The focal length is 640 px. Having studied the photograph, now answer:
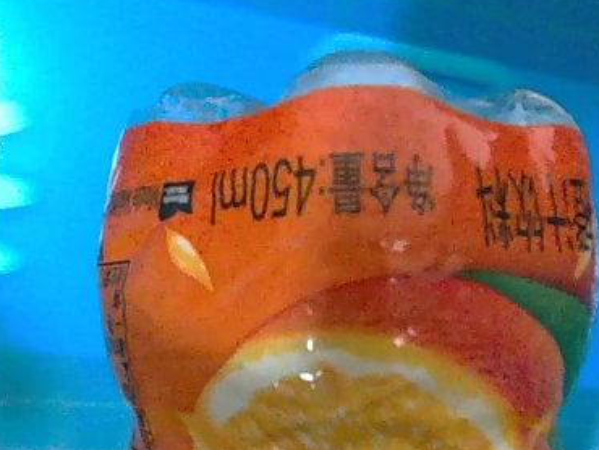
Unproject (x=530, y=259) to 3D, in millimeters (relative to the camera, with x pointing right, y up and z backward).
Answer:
(24, -4, -65)

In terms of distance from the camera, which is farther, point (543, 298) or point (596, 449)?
point (596, 449)

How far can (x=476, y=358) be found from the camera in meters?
0.061

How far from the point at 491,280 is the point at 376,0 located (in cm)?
27.1

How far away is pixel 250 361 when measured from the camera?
60 millimetres

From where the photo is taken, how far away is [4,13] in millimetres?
289

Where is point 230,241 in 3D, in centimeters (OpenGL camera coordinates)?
(-0.7, -0.2, -6.4)

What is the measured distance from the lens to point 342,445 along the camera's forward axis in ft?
0.190

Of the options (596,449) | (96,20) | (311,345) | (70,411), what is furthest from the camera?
(596,449)

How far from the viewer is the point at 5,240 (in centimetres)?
32.1

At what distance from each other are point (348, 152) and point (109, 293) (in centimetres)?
3.0

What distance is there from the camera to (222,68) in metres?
0.310

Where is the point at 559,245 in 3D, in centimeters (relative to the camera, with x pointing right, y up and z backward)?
(2.8, -0.2, -6.7)

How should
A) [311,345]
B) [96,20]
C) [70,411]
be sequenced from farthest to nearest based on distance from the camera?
1. [70,411]
2. [96,20]
3. [311,345]

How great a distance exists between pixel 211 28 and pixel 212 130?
0.249 meters

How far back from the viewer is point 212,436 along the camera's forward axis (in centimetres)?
6.1

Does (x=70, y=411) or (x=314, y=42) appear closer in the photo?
(x=314, y=42)

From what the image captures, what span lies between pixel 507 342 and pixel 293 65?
267mm

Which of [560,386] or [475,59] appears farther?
[475,59]

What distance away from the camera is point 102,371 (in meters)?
0.353

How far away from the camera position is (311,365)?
0.059m

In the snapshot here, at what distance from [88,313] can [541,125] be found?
1.014ft

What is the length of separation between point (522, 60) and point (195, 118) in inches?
11.65
